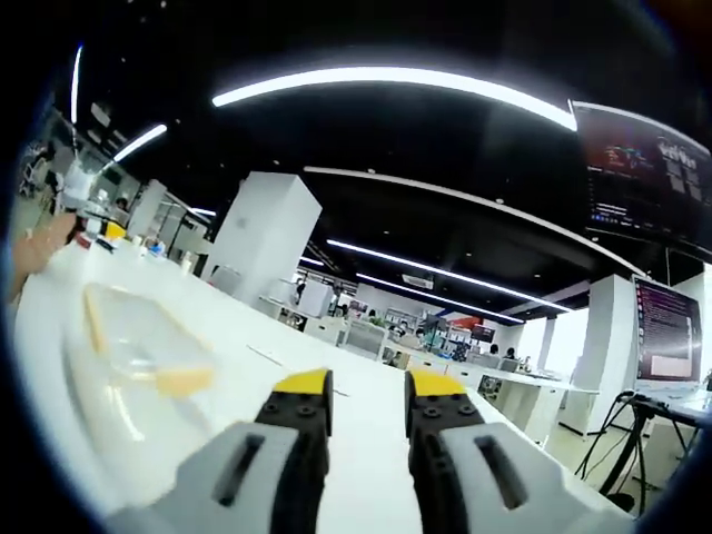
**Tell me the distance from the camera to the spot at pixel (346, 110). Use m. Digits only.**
2.09

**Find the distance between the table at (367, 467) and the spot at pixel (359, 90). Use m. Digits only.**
2.54

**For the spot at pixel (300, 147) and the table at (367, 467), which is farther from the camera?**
spot at pixel (300, 147)

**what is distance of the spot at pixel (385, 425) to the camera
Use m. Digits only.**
0.35

